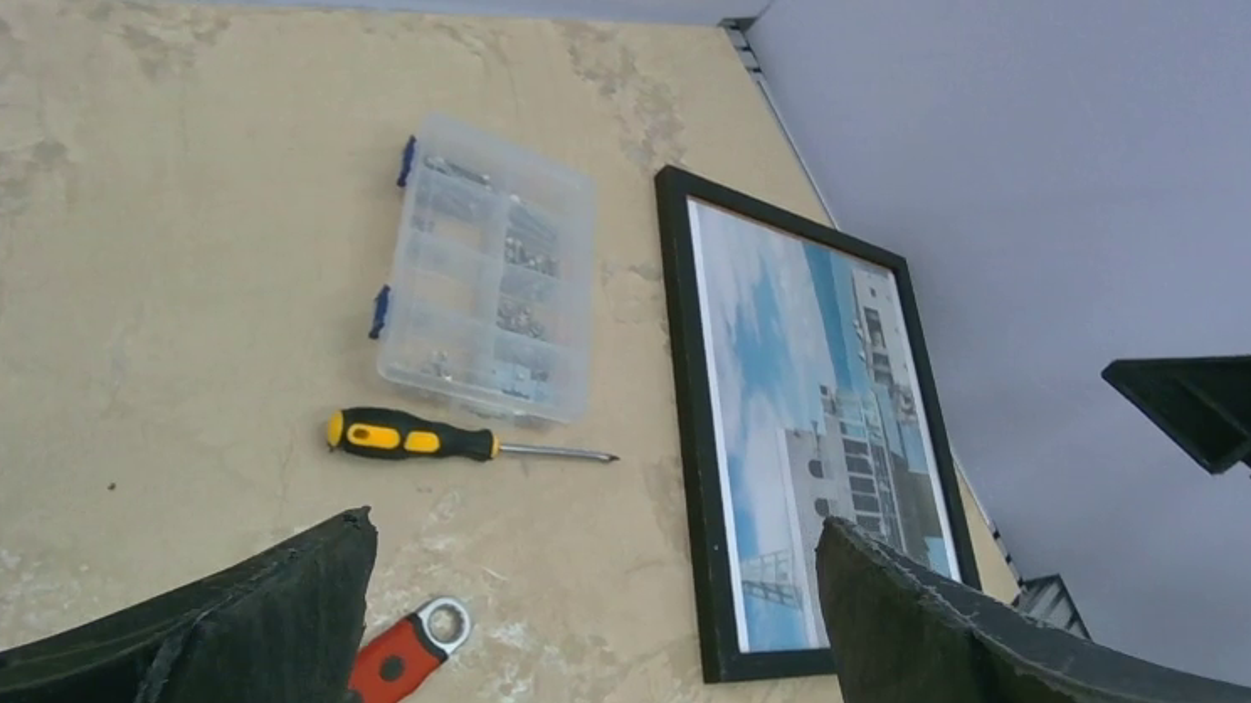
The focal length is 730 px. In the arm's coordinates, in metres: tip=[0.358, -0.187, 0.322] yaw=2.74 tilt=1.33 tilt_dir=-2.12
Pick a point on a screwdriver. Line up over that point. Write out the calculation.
Screwdriver: pixel (374, 433)
Where the gripper would land: (316, 668)
Gap right in the picture ≈ 0.003 m
Gap up in the picture ≈ 0.125 m
Picture right, in the arm's axes = (cos(yaw), sin(yaw)) = (cos(2.74), sin(2.74)) = (-0.920, 0.391)
Picture up, in the arm's axes = (-sin(yaw), cos(yaw)) = (-0.391, -0.920)
Move = gap right · picture right + gap up · picture up = 0.003 · (-0.920, 0.391) + 0.125 · (-0.391, -0.920) = (-0.052, -0.114) m
Goal = tip + move = (0.358, -0.187) + (-0.052, -0.114) = (0.306, -0.301) m
Length of the move = √((-0.052)² + (-0.114)²) = 0.125 m
Lined up to begin with (within 0.02 m)? 0.125 ≥ 0.02, so no
